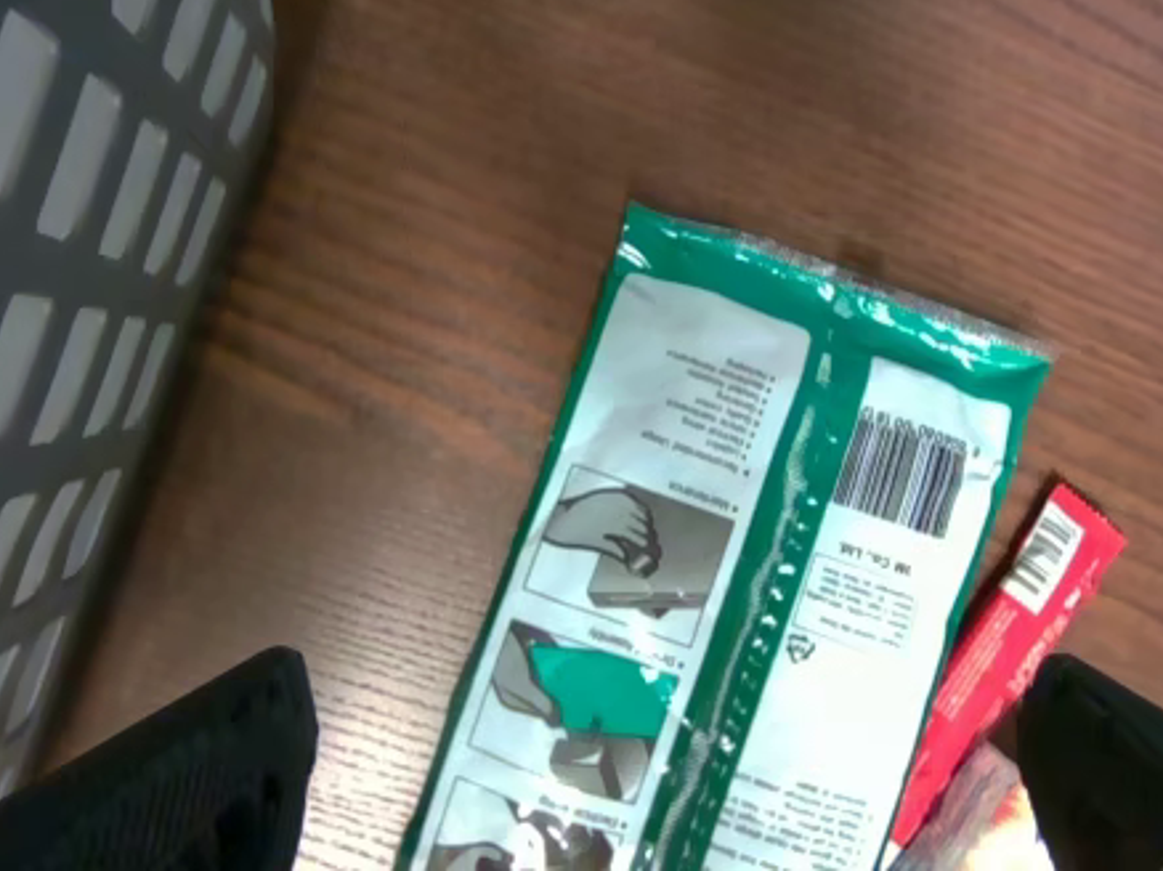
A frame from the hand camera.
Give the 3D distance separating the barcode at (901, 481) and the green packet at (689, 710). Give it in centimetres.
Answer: 9.2
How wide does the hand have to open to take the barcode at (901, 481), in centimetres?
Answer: 3.5
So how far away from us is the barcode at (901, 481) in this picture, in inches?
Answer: 10.2
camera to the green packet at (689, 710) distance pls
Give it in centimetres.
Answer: 24.8
